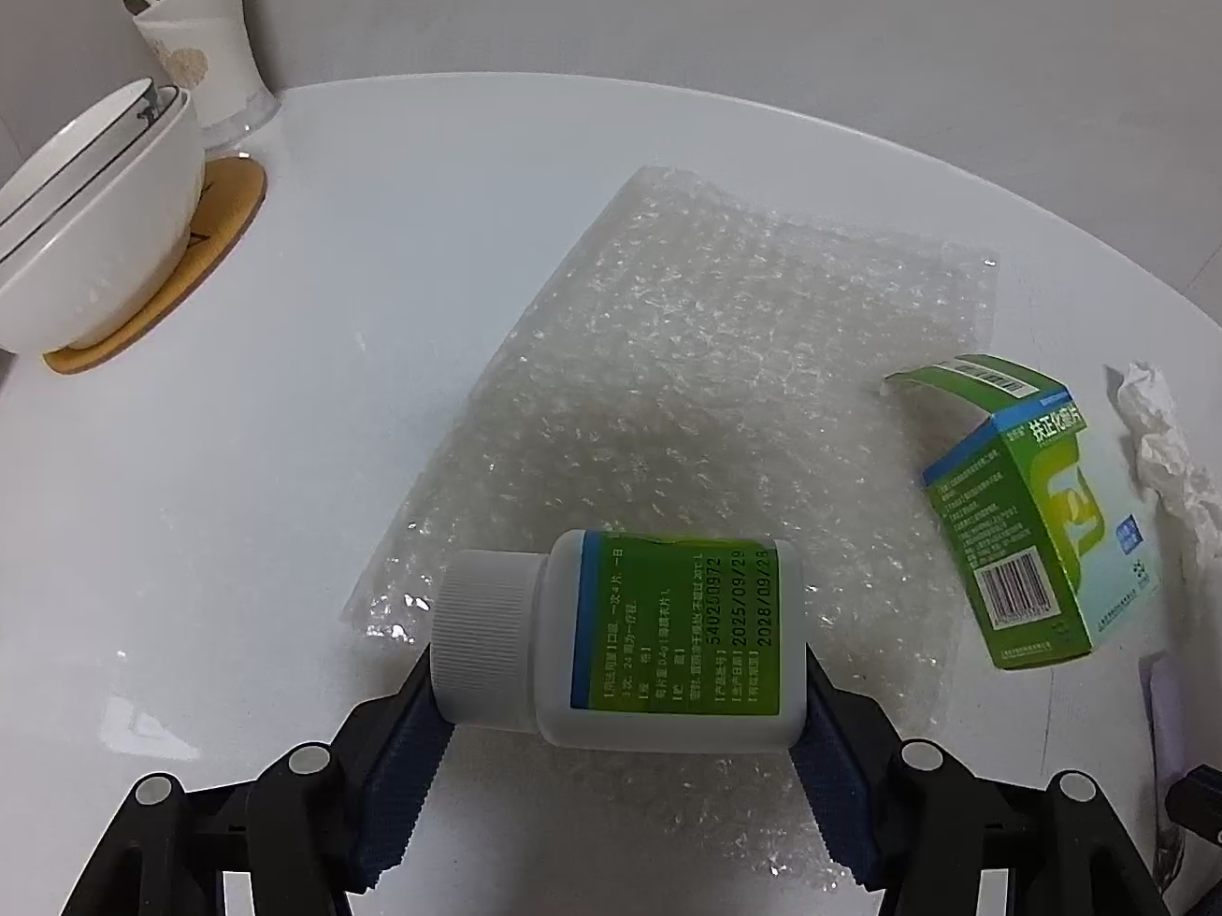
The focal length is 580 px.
Q: whats closer to the camera the white pill bottle or the bubble wrap
A: Should be the white pill bottle.
Q: Tell me if the white pill bottle is wider than 8 cm. Answer yes or no.
A: no
Q: how far is it the bubble wrap located at <693, 373> to the white pill bottle located at <610, 643>
I need it in cm.
A: I'd say 13.0 cm.
Q: The white pill bottle, length end to end (cm)?
A: around 6.5 cm
